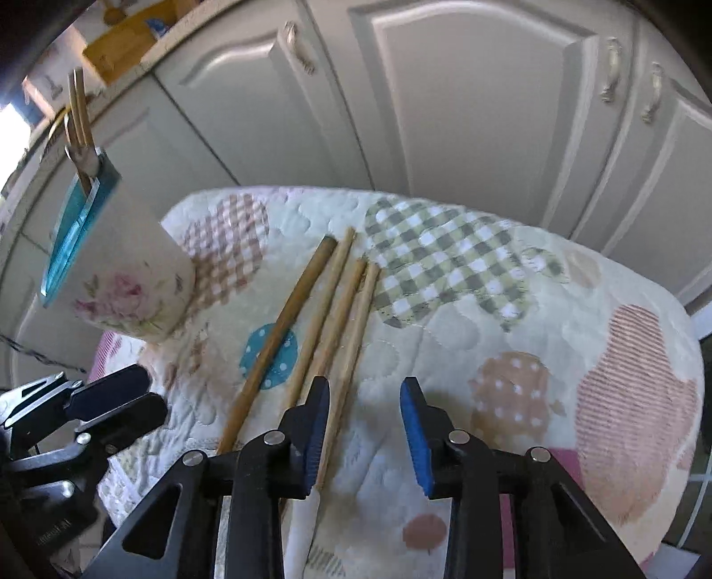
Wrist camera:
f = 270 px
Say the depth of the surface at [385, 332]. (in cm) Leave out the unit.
14.7
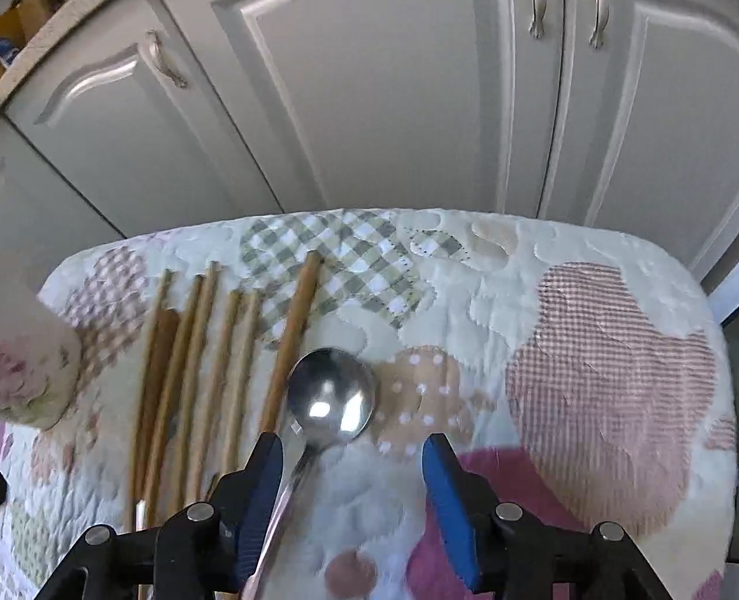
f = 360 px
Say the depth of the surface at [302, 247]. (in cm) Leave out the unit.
20.3
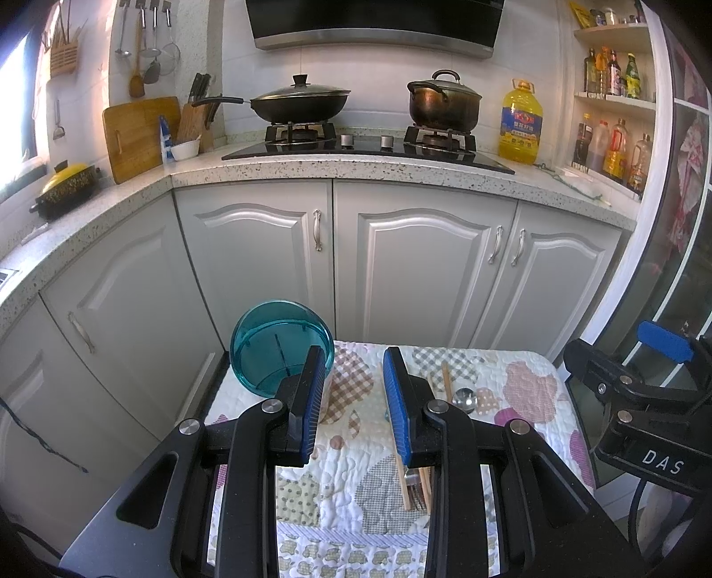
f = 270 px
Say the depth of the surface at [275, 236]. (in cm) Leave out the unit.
67.5
